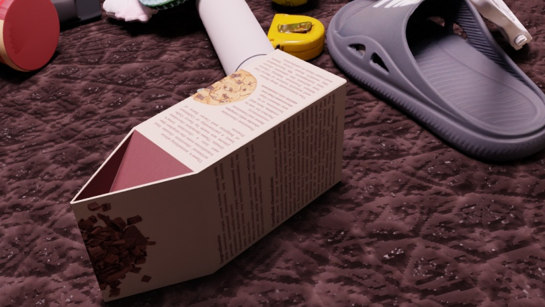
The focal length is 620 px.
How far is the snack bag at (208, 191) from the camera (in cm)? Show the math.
Opposite edges: (85, 247), (345, 101)
Actual span: about 21.4 cm
Apparent span = sqrt((345 - 85)^2 + (247 - 101)^2) = 298 px
Distance = focal length * actual span / apparent span = 620 * 21.4 / 298 = 44.5 cm
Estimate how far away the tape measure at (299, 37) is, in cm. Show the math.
Opposite edges: (267, 37), (325, 37)
Actual span: about 6.1 cm
Apparent span = 325 - 267 = 58 px
Distance = focal length * actual span / apparent span = 620 * 6.1 / 58 = 65.2 cm
